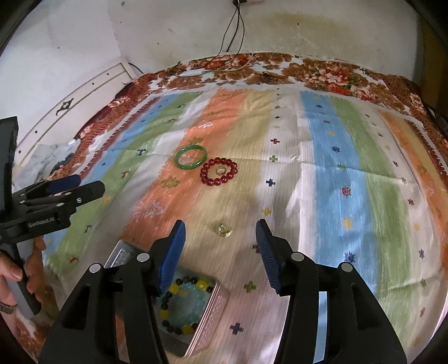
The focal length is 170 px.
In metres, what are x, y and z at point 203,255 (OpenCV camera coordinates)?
(-0.027, 0.101, 0.226)

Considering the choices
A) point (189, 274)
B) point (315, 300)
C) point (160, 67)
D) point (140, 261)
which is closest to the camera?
point (315, 300)

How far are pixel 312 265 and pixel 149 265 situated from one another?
0.254 feet

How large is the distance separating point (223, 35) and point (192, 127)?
74.6 cm

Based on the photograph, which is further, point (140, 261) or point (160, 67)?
point (160, 67)

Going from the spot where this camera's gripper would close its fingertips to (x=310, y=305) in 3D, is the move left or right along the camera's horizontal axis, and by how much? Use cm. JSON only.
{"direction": "right", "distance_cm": 3.1}

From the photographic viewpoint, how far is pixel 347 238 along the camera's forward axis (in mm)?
200

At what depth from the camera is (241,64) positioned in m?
0.75

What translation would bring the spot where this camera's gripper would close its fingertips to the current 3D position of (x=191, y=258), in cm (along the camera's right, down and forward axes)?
(-4.7, 6.9, 9.6)

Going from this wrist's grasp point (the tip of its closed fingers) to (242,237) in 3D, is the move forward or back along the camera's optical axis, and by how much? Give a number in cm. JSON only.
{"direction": "forward", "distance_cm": 10.8}

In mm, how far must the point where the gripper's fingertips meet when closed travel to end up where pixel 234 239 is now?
117

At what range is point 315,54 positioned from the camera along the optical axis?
2.134 feet

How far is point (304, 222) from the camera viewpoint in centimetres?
23.1

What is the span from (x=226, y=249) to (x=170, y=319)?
12.8 centimetres

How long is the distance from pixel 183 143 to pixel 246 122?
17.1 cm

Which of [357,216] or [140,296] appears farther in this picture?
[357,216]

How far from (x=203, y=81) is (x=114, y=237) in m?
0.77

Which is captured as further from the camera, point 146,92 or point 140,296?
point 146,92

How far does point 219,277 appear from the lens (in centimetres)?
20.3

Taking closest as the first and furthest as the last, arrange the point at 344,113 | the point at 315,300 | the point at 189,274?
the point at 315,300, the point at 189,274, the point at 344,113

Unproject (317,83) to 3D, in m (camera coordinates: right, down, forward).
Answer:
(0.400, -0.425, 0.559)

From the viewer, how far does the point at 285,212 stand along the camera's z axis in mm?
247

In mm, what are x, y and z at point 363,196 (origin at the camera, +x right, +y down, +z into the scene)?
(253, 23, 234)

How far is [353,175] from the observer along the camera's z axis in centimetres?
26.3

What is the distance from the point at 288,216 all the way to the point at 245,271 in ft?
0.34

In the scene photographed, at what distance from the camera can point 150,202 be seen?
0.30 m

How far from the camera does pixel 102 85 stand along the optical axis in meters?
0.80
